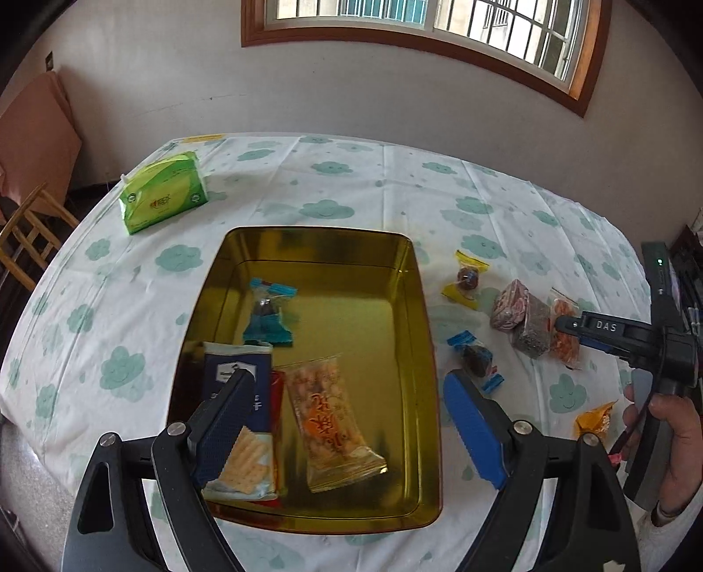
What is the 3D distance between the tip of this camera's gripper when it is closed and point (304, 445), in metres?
0.080

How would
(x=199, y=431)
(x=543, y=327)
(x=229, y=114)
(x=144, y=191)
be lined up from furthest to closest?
(x=229, y=114) → (x=144, y=191) → (x=543, y=327) → (x=199, y=431)

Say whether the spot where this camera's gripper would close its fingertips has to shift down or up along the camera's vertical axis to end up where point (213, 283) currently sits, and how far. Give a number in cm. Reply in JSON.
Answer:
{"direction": "up", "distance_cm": 4.9}

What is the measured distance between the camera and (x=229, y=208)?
0.329m

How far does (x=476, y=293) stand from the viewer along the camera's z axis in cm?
27.6

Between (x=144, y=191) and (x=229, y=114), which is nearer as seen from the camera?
(x=144, y=191)

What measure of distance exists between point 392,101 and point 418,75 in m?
0.168

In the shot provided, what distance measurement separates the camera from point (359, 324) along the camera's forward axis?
0.247m

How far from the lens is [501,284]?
0.945 ft

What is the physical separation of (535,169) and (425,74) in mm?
683

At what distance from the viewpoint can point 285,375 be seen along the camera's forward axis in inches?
7.62

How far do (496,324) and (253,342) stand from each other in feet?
0.763

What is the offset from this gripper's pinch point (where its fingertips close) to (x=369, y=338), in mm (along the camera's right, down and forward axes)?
(18, 0, 108)

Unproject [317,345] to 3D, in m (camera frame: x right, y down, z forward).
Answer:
(-0.028, 0.040, 0.231)

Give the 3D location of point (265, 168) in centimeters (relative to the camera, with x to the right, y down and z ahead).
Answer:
(-13.8, -21.4, 39.3)

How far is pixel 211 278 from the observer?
0.674 feet

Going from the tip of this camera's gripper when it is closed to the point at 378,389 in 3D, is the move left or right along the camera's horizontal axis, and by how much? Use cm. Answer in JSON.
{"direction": "right", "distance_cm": 2.4}

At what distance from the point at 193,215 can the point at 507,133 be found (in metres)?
1.232

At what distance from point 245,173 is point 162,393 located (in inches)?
13.81

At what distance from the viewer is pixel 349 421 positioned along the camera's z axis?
0.570 ft

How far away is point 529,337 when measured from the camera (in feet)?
0.720

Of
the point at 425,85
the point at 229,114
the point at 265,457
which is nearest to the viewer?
the point at 265,457

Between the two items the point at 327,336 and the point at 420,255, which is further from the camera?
the point at 420,255

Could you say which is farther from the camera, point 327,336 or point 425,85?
point 425,85

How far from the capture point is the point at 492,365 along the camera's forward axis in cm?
22.8

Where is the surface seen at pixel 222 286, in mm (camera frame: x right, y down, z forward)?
(-116, -12, 230)

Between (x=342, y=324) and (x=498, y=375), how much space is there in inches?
6.10
